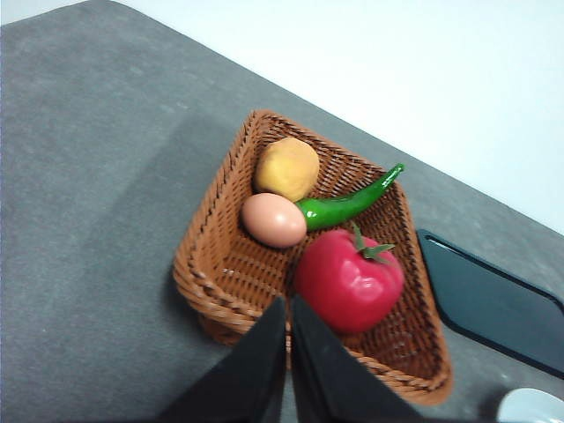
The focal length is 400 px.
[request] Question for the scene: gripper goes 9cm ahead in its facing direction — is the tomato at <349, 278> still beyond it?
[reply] Yes
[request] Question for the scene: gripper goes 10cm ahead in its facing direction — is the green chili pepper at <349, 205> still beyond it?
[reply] Yes
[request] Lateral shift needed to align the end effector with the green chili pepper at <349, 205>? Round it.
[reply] Right: 6cm
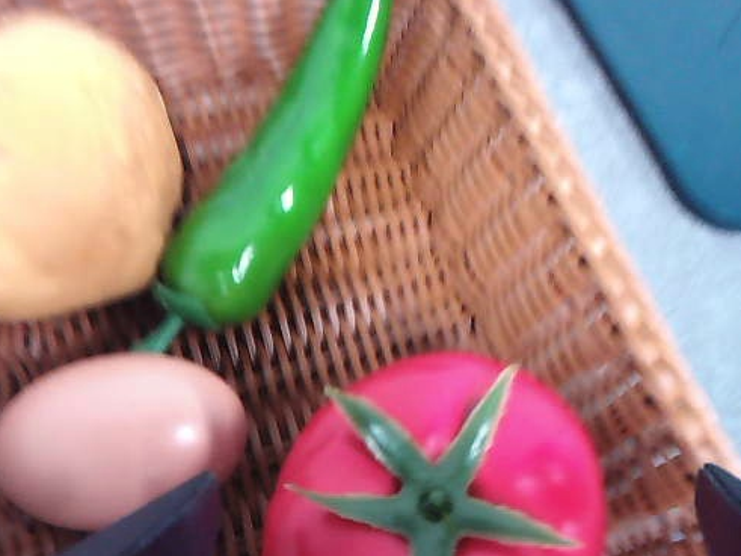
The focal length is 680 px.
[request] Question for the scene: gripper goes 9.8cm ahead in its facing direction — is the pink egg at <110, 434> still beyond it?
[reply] No
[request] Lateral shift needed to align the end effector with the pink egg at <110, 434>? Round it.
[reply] Left: 8cm
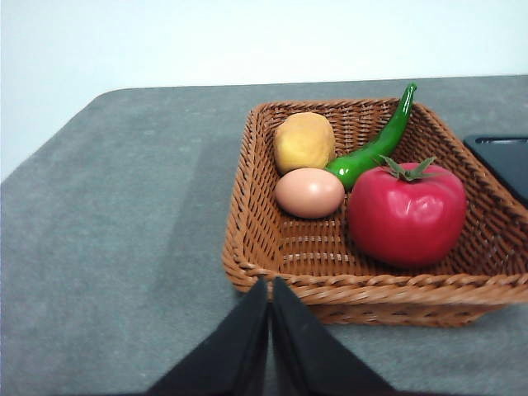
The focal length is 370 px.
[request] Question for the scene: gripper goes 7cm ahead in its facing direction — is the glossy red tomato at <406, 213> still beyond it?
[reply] Yes
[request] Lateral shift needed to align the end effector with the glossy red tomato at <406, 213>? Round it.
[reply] Right: 8cm
